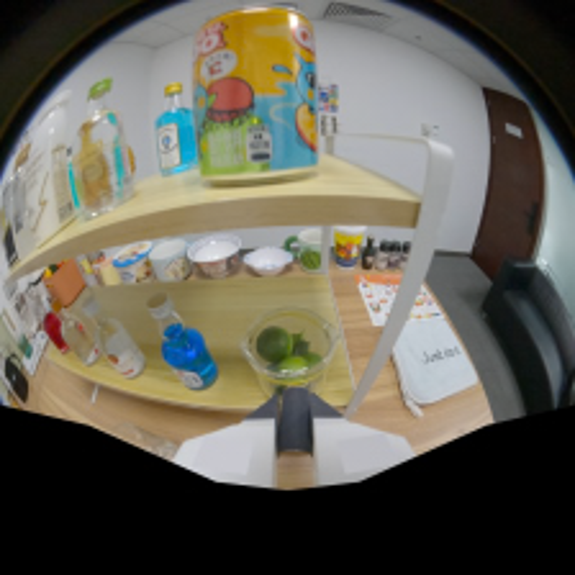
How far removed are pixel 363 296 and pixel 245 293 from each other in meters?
0.331

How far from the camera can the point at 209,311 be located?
0.271 m

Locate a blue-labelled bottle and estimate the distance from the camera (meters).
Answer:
[175,129], 0.133 meters

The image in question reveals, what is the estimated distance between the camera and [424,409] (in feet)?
0.944

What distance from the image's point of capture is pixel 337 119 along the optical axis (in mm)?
1361

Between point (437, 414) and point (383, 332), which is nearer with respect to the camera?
point (383, 332)

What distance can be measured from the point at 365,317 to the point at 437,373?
205mm

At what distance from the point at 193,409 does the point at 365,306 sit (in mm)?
417

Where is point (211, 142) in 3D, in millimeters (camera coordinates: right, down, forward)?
(-28, -55, 67)

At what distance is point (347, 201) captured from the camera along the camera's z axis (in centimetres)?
6.7

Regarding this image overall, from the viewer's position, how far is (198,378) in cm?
17.2

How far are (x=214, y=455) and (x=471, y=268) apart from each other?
9.412ft

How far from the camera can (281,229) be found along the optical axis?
2.005 metres

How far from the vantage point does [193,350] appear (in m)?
0.160

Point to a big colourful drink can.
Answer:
[255, 93]

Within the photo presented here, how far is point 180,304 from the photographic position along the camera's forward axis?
283mm

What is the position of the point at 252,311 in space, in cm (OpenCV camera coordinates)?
(-4.2, 2.8, 26.9)

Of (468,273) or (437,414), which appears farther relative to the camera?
(468,273)

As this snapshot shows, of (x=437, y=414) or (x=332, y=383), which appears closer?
(x=332, y=383)

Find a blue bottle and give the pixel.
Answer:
(188,352)
